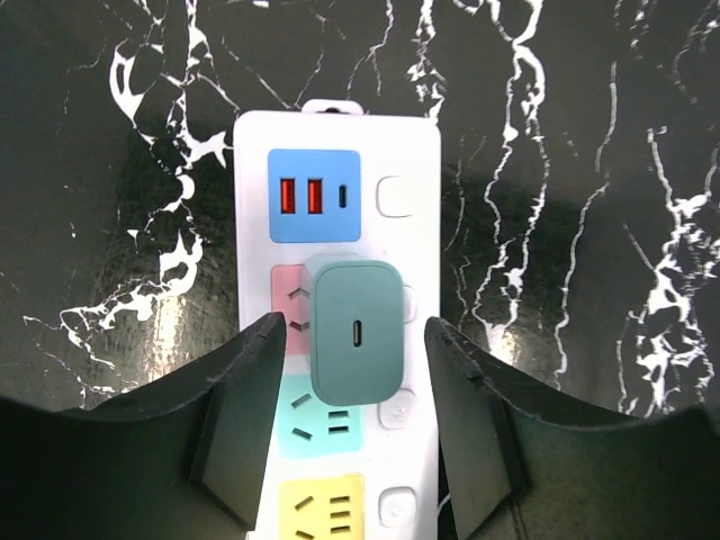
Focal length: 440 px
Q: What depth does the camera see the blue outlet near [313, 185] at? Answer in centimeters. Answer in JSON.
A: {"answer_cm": 16.2}
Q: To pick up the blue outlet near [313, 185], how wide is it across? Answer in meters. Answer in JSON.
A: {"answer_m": 0.033}
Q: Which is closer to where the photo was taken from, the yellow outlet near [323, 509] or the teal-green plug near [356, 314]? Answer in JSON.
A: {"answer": "teal-green plug"}
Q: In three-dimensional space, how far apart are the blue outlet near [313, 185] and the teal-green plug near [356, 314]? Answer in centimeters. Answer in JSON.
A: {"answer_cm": 5.9}
